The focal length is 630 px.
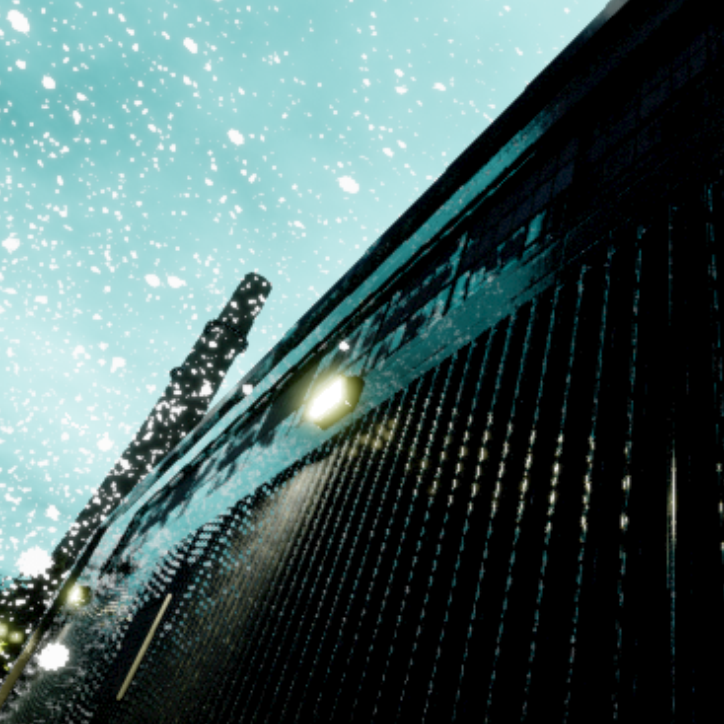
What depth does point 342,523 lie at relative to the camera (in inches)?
145

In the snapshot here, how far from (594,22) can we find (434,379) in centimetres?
300

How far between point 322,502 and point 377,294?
9.10 ft

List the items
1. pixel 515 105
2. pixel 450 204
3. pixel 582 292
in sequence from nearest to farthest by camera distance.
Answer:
pixel 582 292 → pixel 515 105 → pixel 450 204

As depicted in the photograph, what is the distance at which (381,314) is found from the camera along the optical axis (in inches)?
246

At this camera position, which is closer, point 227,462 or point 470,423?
point 470,423

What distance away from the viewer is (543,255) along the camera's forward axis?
3449 mm

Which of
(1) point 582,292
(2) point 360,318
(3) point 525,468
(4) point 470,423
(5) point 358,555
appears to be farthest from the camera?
(2) point 360,318

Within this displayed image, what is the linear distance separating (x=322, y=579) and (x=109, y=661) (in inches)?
187

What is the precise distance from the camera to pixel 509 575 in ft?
6.99

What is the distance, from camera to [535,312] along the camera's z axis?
3.13m

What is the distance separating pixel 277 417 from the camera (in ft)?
24.9

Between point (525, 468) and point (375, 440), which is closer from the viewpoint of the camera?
point (525, 468)

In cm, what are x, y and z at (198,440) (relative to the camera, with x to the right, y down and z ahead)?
(-270, 136, 1097)

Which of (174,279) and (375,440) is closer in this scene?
(375,440)

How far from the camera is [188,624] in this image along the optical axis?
5214mm

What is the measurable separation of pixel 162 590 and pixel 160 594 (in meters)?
0.04

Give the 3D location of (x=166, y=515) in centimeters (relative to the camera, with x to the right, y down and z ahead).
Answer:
(-305, 248, 1032)

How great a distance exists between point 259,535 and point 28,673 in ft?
34.4

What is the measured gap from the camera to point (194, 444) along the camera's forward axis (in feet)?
36.4

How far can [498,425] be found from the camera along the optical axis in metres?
2.81

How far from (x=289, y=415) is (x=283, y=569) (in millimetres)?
3140

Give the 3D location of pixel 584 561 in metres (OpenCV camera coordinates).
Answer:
(0.70, 0.62, 1.86)
